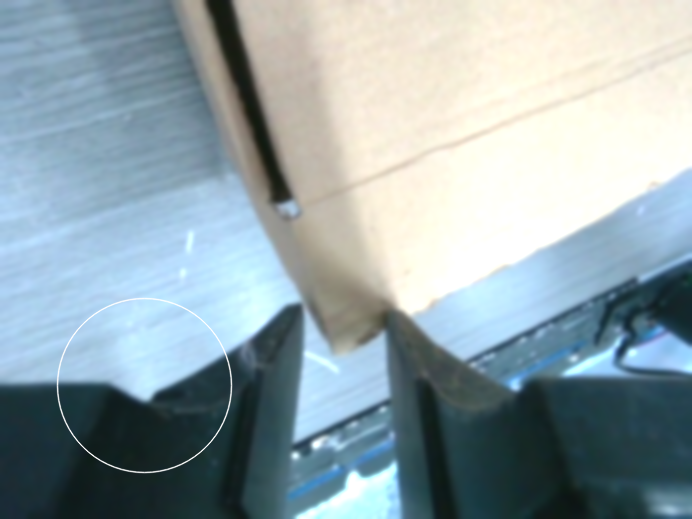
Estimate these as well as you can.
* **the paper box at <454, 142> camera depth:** 12.1 cm
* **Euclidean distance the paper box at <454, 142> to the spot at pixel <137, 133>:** 11.2 cm
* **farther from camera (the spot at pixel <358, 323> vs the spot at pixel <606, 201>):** the spot at pixel <606, 201>
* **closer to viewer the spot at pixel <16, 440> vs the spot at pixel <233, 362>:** the spot at pixel <16, 440>
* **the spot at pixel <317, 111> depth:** 10.2 cm
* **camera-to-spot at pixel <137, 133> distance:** 15.3 cm
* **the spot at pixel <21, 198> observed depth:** 14.8 cm
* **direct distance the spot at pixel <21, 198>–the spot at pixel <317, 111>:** 11.8 cm
